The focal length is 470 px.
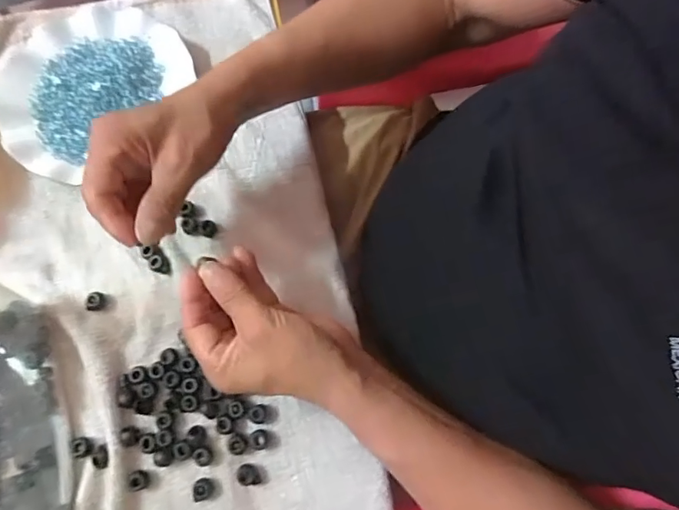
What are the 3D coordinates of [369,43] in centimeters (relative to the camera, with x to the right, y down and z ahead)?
(2.5, -18.2, 40.9)

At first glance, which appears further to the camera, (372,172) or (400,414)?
(372,172)

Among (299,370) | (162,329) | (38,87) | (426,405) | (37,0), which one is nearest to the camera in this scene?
(299,370)

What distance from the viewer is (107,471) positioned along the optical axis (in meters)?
0.371

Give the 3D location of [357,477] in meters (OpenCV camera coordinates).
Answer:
(0.014, 0.175, 0.373)

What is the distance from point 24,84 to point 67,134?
0.078 meters

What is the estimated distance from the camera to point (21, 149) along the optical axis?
43.0cm

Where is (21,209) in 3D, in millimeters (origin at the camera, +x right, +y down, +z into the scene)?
(-303, -44, 452)

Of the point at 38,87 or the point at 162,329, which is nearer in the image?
the point at 162,329

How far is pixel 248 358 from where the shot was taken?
314mm

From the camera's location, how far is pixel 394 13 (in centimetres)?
40.6

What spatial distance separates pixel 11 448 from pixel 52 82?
32.6cm

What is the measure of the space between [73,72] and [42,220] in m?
0.143

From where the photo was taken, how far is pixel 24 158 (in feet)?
1.409

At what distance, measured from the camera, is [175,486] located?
1.224ft

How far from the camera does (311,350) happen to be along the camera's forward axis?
30.9cm

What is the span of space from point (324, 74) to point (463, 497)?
0.339 m

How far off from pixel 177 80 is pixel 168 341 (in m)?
0.251

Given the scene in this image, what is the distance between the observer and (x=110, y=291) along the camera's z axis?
0.416 metres

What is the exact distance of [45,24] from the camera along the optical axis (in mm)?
475

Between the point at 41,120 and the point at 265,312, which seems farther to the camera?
the point at 41,120

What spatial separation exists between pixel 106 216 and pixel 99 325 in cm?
13.6

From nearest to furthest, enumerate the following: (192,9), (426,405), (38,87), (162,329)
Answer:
(426,405) → (162,329) → (38,87) → (192,9)
